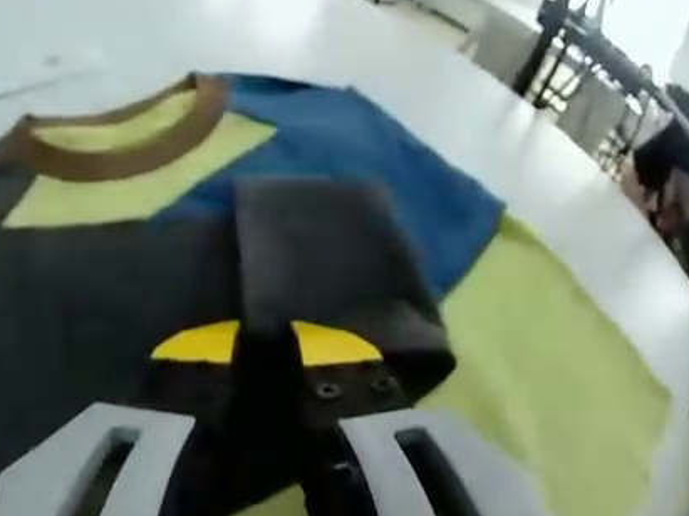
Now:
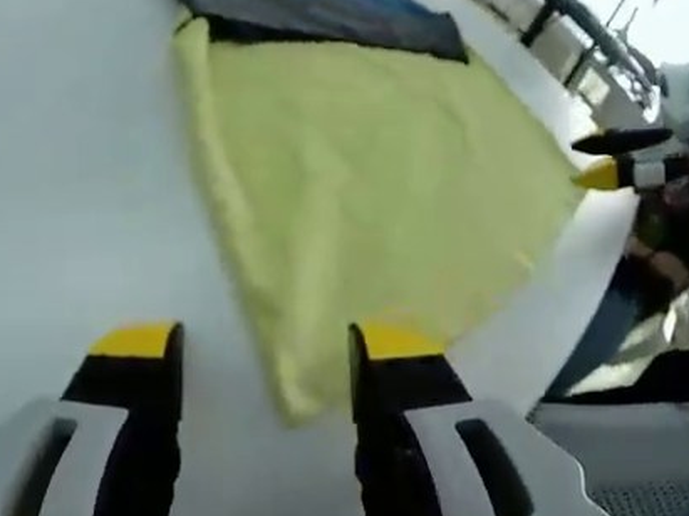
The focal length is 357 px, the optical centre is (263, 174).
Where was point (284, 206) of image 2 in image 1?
out of view
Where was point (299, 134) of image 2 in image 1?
out of view
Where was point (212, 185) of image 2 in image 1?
out of view
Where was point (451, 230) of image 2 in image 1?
out of view
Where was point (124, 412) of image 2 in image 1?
on the gripper
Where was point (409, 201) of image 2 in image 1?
out of view
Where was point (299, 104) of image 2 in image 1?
out of view
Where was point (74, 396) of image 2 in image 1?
on the gripper
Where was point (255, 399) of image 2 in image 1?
out of view
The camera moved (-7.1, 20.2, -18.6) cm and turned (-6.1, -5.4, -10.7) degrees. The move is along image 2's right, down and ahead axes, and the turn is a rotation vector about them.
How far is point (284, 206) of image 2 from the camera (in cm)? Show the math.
Same point in image 1: out of view, so can't triangulate
Depth by eye ≈ 16.0 cm
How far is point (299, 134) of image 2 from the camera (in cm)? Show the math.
Same point in image 1: out of view, so can't triangulate
Depth by eye ≈ 19.0 cm
